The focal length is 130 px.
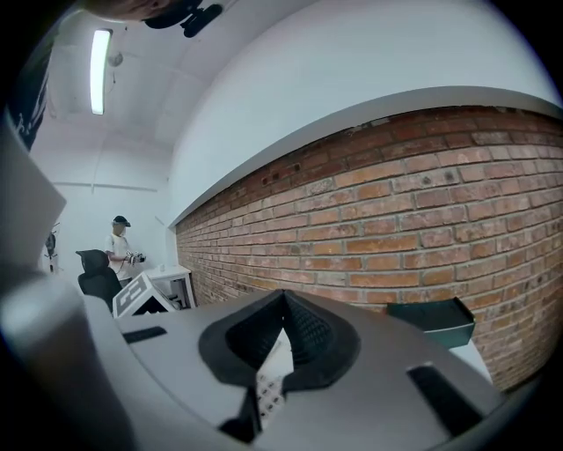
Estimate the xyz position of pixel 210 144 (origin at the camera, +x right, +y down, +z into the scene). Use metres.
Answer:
(-0.521, -0.580, 0.809)

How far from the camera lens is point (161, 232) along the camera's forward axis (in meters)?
1.946

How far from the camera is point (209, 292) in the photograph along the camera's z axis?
1129mm

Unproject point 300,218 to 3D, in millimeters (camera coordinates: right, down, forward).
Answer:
(73, -29, 545)

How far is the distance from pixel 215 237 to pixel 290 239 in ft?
2.339

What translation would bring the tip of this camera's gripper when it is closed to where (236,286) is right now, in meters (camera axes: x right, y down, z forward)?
(-0.310, 0.367, 0.727)

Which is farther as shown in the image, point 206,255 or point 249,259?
point 206,255

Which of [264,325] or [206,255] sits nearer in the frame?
[264,325]

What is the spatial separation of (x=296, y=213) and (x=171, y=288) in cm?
262.0

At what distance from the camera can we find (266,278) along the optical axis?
66.0 cm

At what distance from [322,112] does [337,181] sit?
24.0 centimetres

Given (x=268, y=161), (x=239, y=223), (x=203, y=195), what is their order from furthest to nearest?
1. (x=203, y=195)
2. (x=239, y=223)
3. (x=268, y=161)

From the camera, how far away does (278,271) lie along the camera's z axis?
0.611 meters

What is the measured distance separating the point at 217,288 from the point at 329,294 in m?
0.961

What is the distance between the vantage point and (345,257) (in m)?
0.434

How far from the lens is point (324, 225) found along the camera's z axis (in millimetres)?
487

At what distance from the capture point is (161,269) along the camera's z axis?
1.427m

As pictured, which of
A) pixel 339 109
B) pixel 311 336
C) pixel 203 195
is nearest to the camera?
pixel 311 336

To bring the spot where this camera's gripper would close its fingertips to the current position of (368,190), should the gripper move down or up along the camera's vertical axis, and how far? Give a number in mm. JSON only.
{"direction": "up", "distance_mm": 167}

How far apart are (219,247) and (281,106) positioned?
0.971 m

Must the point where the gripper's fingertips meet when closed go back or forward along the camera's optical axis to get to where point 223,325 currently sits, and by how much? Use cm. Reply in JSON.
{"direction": "back", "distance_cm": 5.7}

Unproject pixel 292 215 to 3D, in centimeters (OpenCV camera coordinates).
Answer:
(4.2, -4.2, 57.2)

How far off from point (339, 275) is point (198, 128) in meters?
1.756

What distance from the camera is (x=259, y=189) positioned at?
694 millimetres

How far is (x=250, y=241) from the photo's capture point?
0.736m

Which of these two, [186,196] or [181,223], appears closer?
[186,196]

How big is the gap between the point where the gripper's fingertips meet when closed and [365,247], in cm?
40.2
